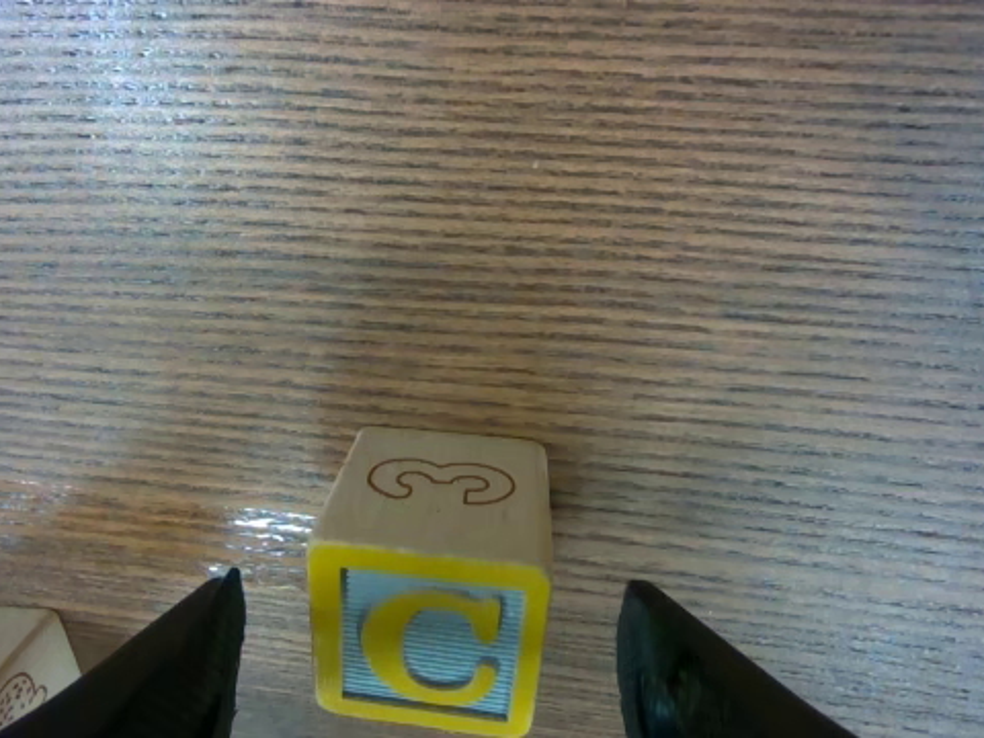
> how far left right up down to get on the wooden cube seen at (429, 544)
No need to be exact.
right by 0 cm, up by 2 cm
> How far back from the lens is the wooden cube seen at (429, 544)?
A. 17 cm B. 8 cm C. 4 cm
B. 8 cm
